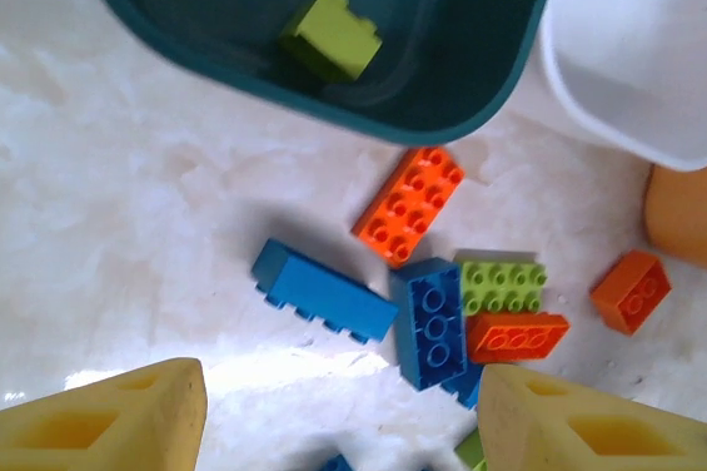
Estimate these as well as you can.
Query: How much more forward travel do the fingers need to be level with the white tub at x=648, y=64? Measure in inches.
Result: 9.8 in
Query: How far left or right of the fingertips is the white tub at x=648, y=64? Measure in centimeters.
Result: right by 19.3 cm
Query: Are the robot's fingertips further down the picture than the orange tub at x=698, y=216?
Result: yes
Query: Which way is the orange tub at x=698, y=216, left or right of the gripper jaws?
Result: right
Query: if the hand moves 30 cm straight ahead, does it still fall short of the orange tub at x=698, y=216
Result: no
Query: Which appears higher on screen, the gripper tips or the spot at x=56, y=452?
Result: the gripper tips
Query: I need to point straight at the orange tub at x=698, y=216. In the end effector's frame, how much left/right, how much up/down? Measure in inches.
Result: right by 8.6 in, down by 2.5 in
